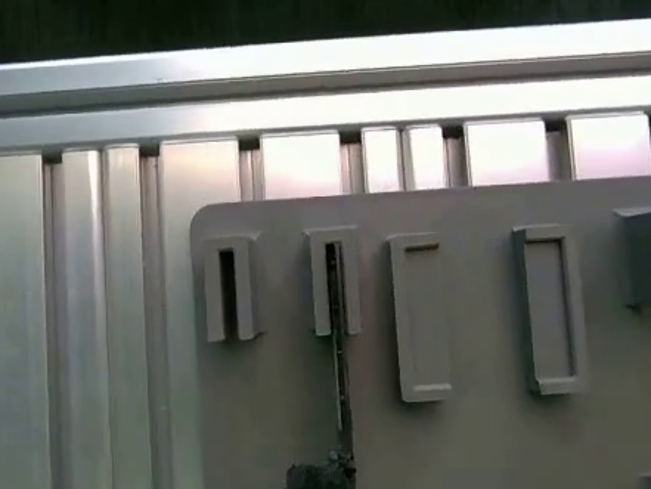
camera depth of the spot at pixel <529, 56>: 23.3 centimeters
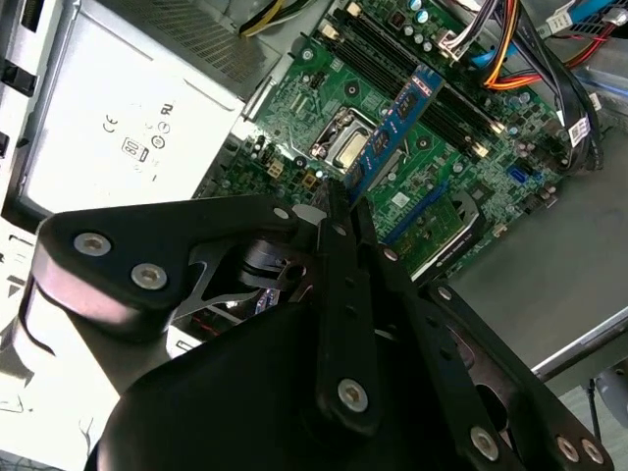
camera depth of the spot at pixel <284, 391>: 6.9 centimeters
